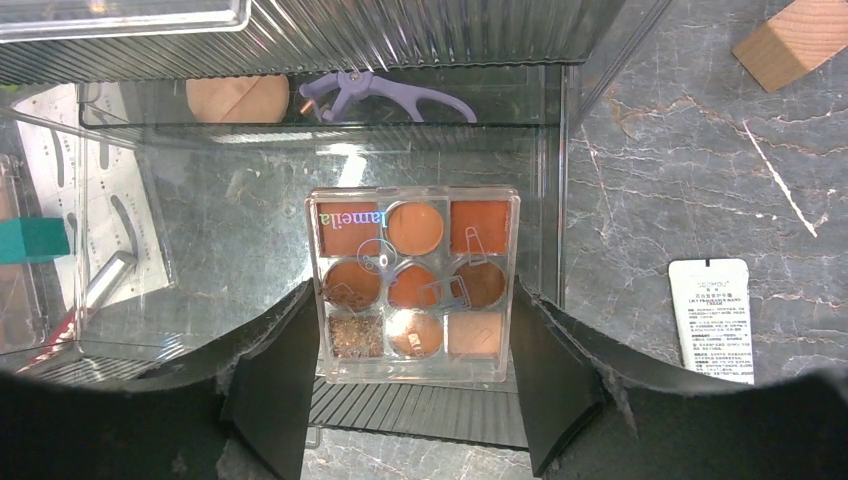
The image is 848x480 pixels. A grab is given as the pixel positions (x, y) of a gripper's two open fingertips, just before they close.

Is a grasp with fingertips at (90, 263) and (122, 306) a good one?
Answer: Yes

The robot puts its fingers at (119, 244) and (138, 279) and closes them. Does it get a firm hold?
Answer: Yes

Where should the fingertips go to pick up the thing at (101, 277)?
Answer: [[94, 262], [124, 301]]

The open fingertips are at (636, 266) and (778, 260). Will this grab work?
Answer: No

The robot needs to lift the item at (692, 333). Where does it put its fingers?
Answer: [[656, 331], [761, 337]]

